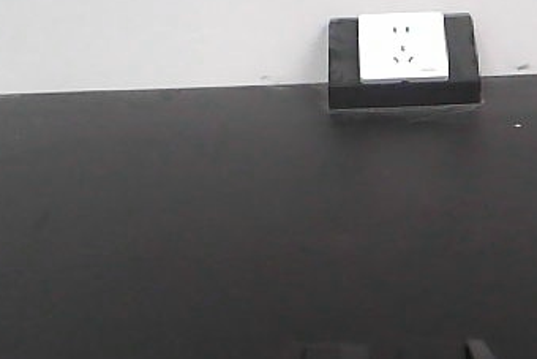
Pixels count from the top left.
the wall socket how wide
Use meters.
about 0.085m
